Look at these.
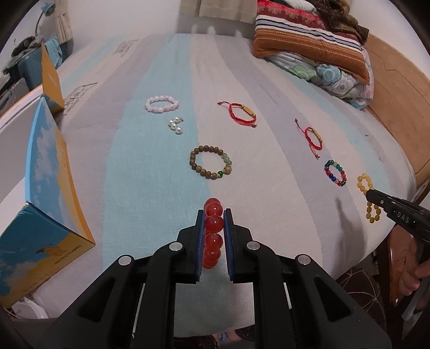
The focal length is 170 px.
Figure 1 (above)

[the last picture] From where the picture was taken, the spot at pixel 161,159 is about 23.8 centimetres away.
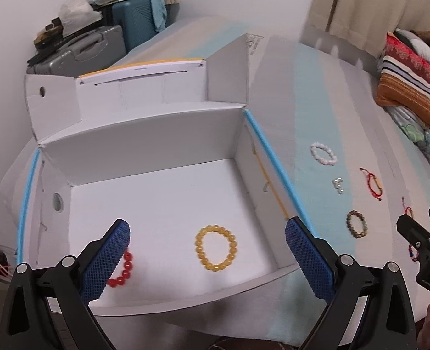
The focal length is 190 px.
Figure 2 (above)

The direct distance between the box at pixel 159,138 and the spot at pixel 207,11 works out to 117.2 centimetres.
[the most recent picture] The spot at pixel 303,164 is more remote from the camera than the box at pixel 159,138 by 10.5 centimetres.
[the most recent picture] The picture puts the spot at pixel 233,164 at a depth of 36.9 centimetres.
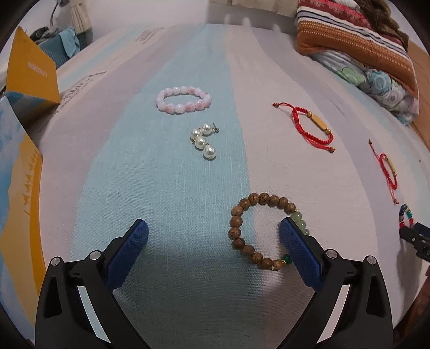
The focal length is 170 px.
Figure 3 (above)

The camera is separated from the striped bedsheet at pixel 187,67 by 28.4 centimetres.
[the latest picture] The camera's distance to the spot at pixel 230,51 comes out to 39.1 centimetres.
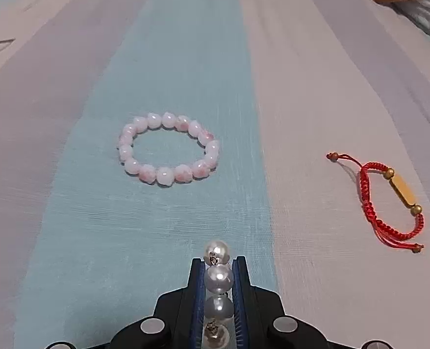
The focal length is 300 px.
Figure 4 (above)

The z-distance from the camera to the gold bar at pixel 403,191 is 20.8 centimetres.
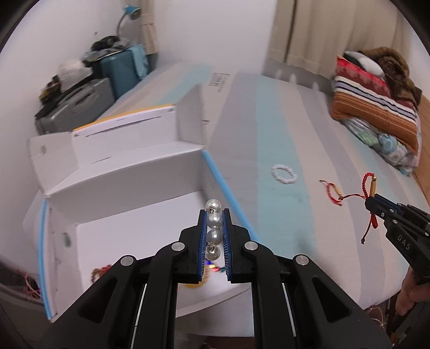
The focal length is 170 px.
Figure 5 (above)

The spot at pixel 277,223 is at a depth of 33.4 centimetres.
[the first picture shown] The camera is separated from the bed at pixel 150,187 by 21.0 centimetres.
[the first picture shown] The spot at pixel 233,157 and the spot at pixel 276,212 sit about 10.9 centimetres from each other.
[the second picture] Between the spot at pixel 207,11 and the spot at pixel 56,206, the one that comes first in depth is the spot at pixel 56,206.
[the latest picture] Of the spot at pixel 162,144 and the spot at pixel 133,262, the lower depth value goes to the spot at pixel 133,262.
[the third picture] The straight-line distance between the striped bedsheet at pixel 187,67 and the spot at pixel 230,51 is 21.3 centimetres.
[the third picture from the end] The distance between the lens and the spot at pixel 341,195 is 13.1 centimetres.
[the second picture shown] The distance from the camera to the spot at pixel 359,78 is 77.8 centimetres.
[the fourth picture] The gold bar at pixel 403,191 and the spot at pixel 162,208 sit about 18.6 centimetres from each other.
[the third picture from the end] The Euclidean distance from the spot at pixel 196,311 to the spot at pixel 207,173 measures 10.6 centimetres.
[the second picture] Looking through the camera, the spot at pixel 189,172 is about 35.0 centimetres away.
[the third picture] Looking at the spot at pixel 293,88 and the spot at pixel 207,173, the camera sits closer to the spot at pixel 207,173.
